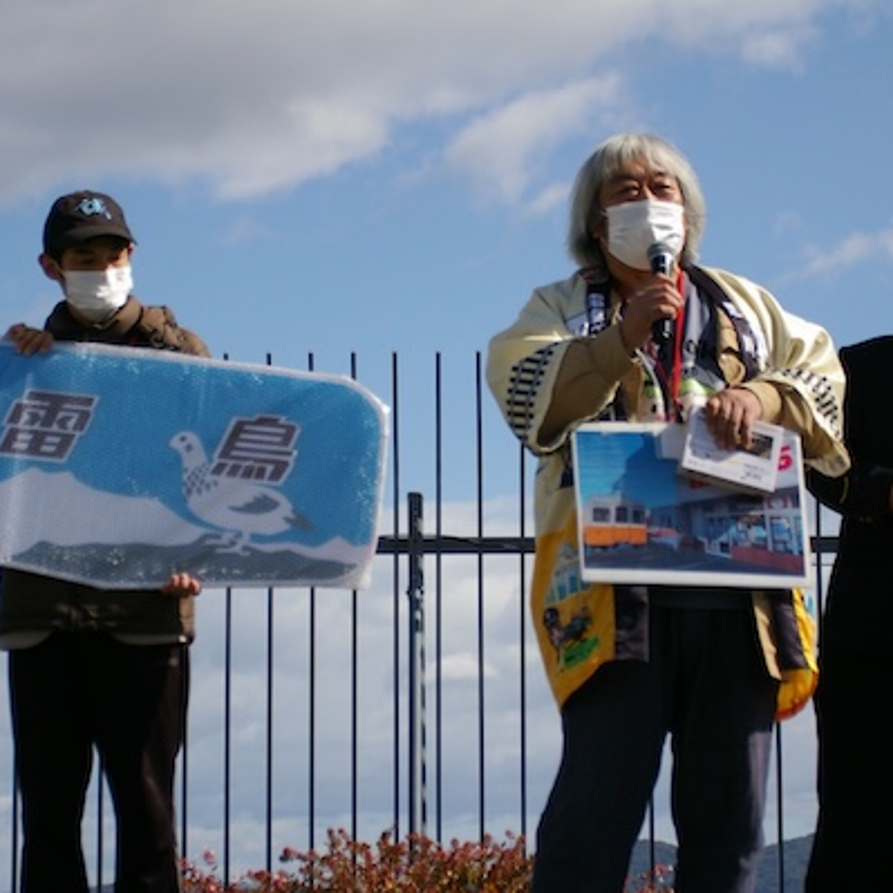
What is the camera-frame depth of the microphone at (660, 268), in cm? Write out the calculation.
Edge pixels: (658, 241), (664, 342)
Actual span across the line of sight ≈ 17.7 cm
Apparent span = √((664 − 658)² + (342 − 241)²) = 101 px
Focal length ≈ 3500 px
Distance = focal length × actual span ÷ apparent span = 3500 × 17.7 ÷ 101 = 613.4 cm
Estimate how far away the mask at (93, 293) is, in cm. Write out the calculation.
Edge pixels: (64, 288), (132, 288)
Actual span across the line of sight ≈ 12.8 cm
Apparent span = 132 − 64 = 68 px
Distance = focal length × actual span ÷ apparent span = 3500 × 12.8 ÷ 68 = 658.8 cm
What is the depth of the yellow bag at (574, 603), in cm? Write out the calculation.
Edge pixels: (574, 509), (558, 706)
Actual span across the line of sight ≈ 35.5 cm
Apparent span = √((574 − 558)² + (706 − 509)²) = 198 px
Distance = focal length × actual span ÷ apparent span = 3500 × 35.5 ÷ 198 = 627.5 cm
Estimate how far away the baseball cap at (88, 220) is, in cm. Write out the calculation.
Edge pixels: (42, 252), (133, 235)
Actual span across the line of sight ≈ 17.3 cm
Apparent span = √((133 − 42)² + (252 − 235)²) = 93 px
Distance = focal length × actual span ÷ apparent span = 3500 × 17.3 ÷ 93 = 651.1 cm
